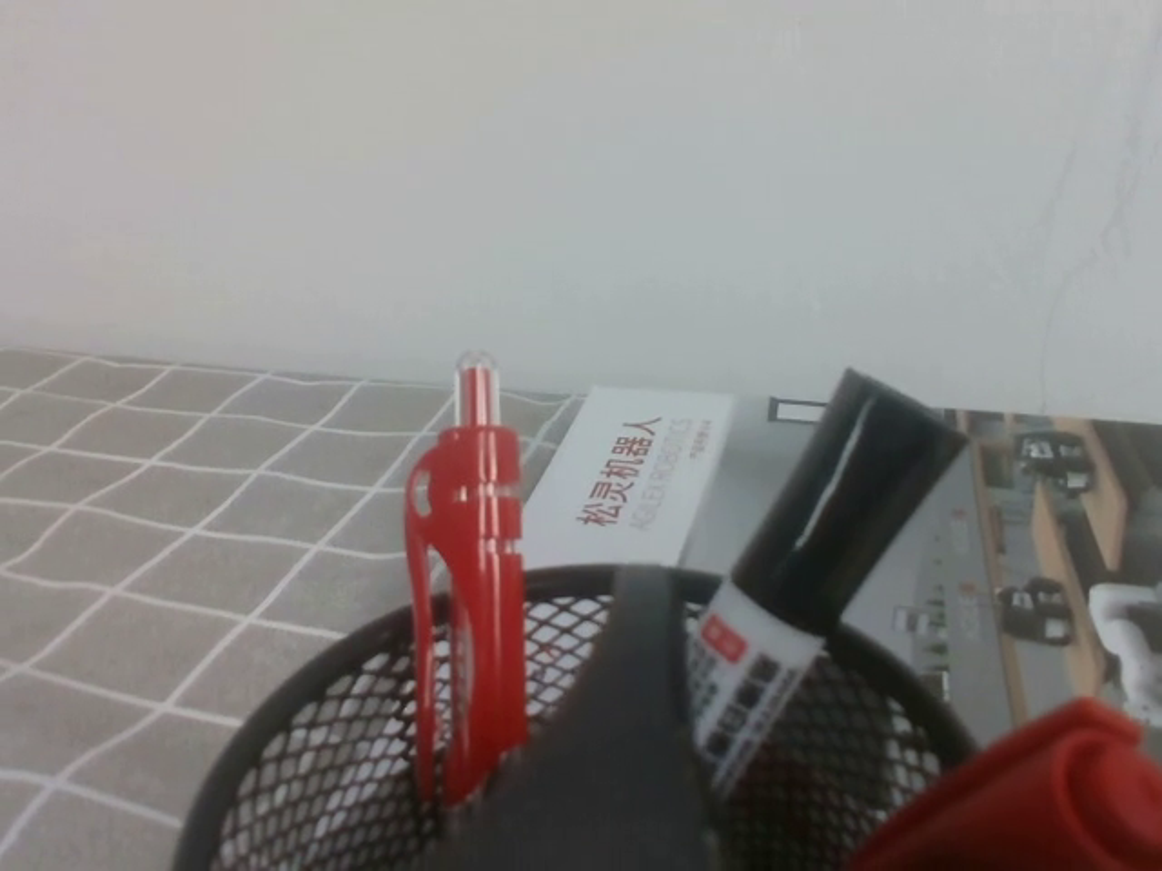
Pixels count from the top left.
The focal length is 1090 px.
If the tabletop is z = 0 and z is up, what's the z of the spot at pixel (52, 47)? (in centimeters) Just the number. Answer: 14.0
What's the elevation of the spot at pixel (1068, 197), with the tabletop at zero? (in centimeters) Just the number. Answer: 5.3
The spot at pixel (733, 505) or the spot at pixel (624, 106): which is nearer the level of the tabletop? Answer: spot at pixel (733, 505)
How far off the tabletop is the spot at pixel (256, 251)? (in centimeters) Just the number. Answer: 4.6
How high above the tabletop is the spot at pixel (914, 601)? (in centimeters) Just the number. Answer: 0.0
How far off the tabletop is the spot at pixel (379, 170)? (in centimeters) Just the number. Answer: 7.9
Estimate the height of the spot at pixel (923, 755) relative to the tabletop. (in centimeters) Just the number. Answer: 7.4
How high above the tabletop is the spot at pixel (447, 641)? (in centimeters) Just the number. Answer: 8.7
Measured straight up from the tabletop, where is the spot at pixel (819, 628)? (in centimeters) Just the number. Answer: 9.3
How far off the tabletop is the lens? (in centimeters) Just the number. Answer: 18.3
